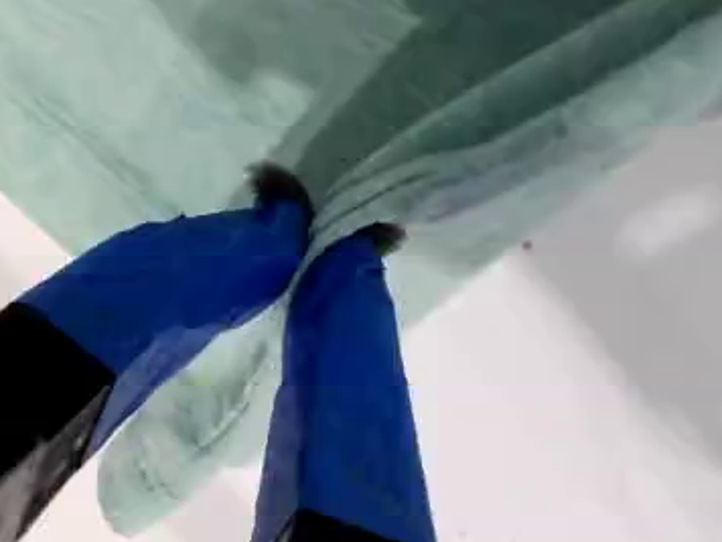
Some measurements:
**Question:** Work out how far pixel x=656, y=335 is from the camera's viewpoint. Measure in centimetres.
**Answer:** 20.7 cm from the camera.

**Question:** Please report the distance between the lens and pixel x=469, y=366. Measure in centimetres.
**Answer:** Roughly 22.8 cm.

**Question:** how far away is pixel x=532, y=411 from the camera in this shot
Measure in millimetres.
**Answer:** Approximately 228 mm.

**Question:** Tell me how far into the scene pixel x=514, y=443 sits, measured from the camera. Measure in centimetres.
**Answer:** Pixel x=514, y=443 sits about 23.6 cm away.

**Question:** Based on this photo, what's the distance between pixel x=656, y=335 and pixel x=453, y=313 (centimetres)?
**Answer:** Close to 4.2 cm.

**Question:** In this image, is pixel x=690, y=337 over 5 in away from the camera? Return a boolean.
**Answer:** True

